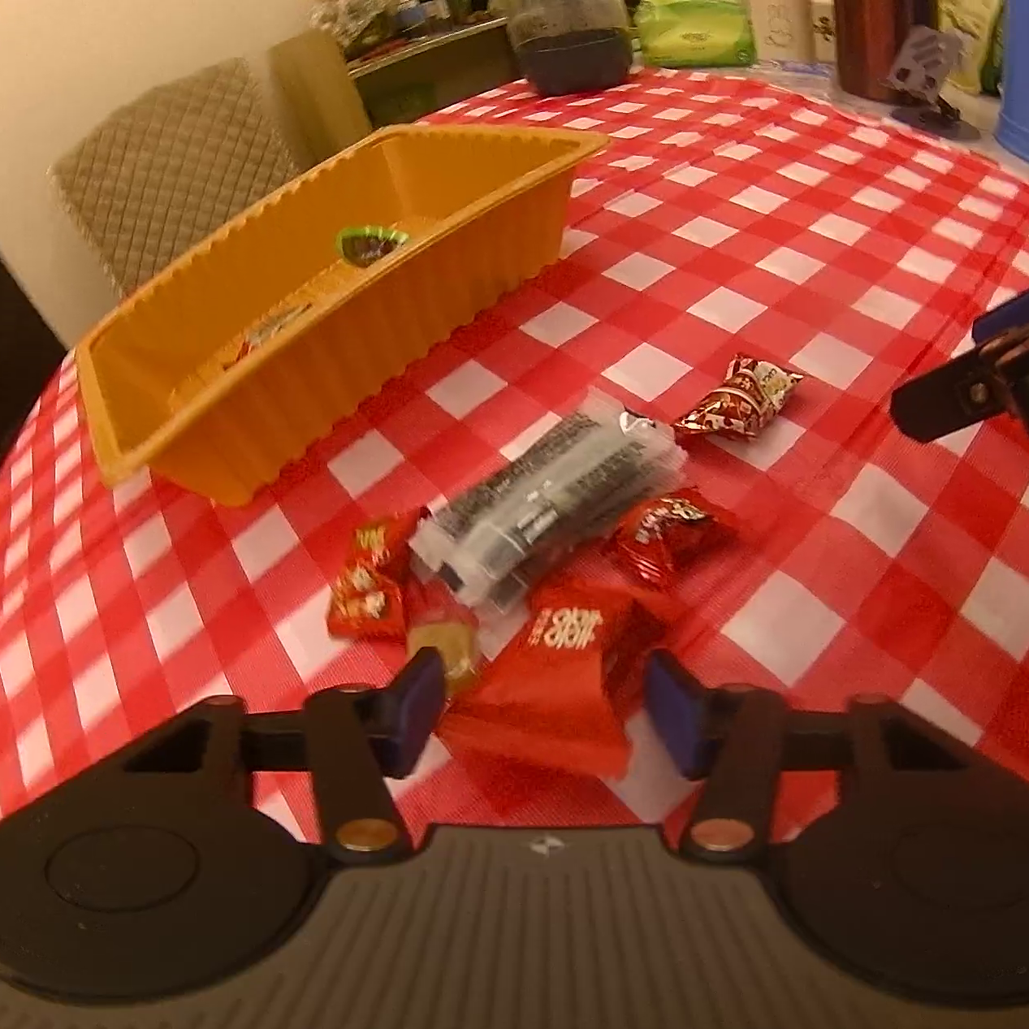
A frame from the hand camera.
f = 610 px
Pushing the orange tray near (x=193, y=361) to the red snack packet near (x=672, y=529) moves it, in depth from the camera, closer
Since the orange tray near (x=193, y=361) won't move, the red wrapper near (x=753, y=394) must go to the left in the image to meet it.
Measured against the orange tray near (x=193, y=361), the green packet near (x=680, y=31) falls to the right in the image.
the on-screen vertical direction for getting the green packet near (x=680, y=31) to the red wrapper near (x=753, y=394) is down
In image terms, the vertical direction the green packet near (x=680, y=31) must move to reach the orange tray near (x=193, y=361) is down.
